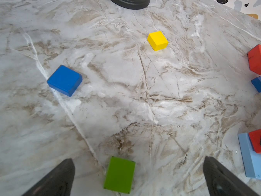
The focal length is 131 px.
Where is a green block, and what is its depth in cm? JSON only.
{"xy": [119, 174], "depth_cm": 14.3}
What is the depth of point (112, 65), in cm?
21.9
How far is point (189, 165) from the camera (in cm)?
18.2
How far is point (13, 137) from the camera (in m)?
0.14
